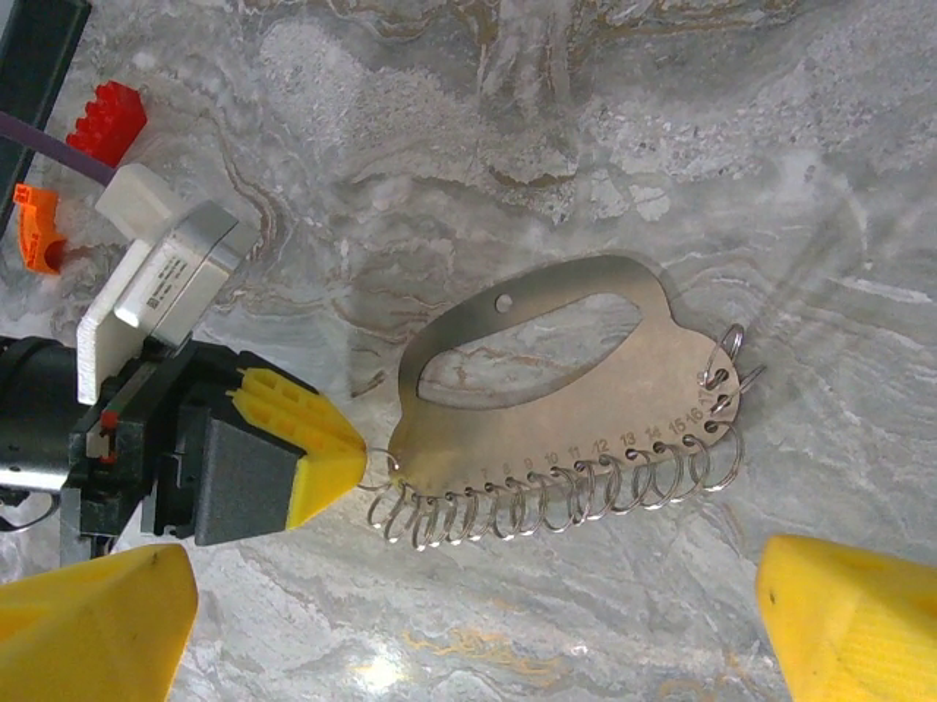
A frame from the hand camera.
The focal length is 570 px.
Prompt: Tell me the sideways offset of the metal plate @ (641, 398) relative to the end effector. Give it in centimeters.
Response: 6.0 centimeters to the right.

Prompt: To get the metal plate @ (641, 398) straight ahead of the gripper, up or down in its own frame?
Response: Down.

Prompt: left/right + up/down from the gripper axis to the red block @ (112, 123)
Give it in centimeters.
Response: 24.7 centimeters to the left, then 4.8 centimeters up.

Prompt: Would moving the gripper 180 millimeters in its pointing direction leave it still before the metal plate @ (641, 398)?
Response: Nope.

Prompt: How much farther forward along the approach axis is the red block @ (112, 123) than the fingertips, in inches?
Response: 13.9 inches.

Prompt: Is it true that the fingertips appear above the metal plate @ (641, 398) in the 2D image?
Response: Nope.

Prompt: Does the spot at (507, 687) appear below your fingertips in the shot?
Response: Yep.

